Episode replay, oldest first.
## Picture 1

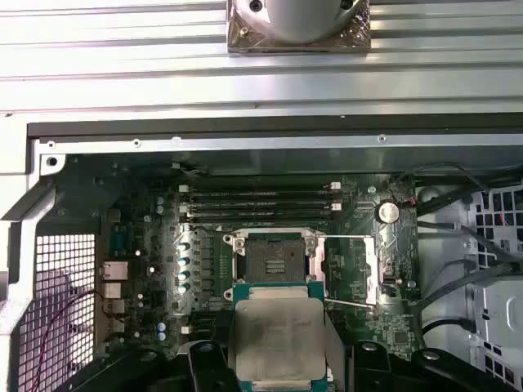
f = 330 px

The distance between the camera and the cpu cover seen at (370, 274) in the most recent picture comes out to 32.0 centimetres.
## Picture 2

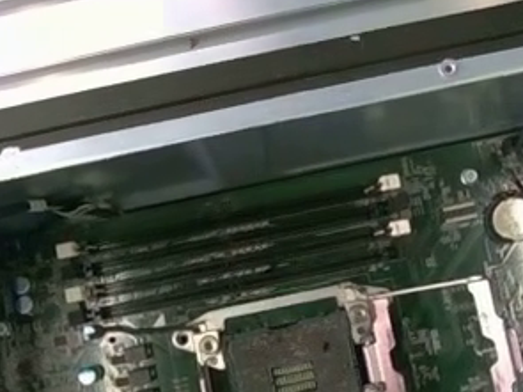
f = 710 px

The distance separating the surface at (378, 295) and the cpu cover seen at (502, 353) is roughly 6.3 centimetres.
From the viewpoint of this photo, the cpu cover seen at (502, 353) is 31.2 centimetres away.
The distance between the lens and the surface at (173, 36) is 36.8 centimetres.
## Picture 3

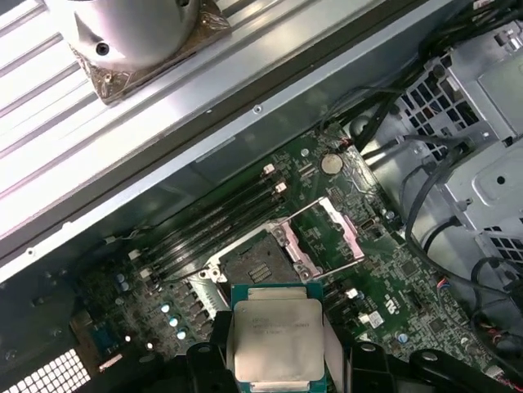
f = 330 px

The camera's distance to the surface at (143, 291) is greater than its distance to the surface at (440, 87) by 5.1 centimetres.
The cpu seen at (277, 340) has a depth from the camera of 15.3 centimetres.
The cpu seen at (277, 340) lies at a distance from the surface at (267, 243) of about 15.5 centimetres.
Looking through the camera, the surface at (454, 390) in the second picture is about 31.5 centimetres away.
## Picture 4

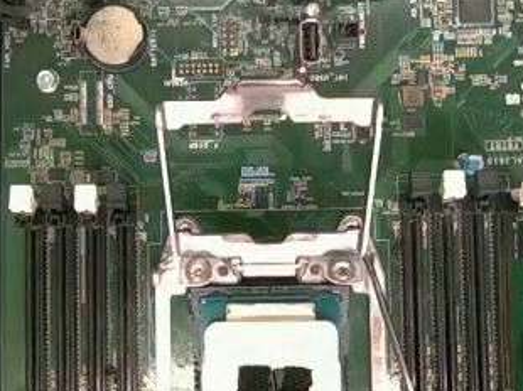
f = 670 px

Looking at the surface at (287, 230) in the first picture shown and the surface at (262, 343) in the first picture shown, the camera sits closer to the surface at (262, 343) in the first picture shown.
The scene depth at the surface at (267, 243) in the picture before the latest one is 30.6 centimetres.
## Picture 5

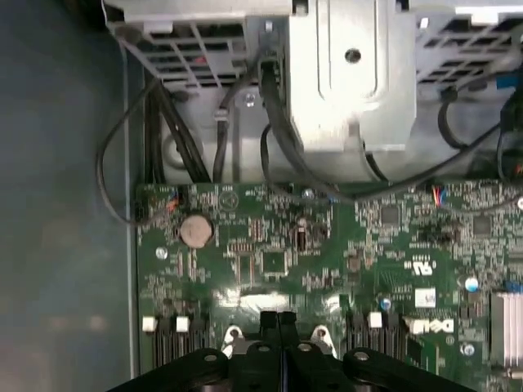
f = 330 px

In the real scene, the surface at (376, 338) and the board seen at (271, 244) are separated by 8.9 centimetres, point to point.
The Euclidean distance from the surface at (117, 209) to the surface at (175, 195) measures 3.5 centimetres.
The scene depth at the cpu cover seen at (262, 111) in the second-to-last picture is 22.4 centimetres.
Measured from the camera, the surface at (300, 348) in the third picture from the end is 15.3 centimetres away.
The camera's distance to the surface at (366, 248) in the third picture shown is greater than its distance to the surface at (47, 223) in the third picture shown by 14.3 centimetres.
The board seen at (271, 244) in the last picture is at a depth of 20.7 centimetres.
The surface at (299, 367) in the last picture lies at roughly 10.1 centimetres from the camera.
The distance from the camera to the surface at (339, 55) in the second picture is 18.4 centimetres.
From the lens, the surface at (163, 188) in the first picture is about 33.1 centimetres away.
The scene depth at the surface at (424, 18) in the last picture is 12.8 centimetres.
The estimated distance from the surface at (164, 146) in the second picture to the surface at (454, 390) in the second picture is 20.0 centimetres.
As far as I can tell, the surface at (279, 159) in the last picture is 21.9 centimetres from the camera.
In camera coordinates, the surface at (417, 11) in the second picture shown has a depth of 36.3 centimetres.
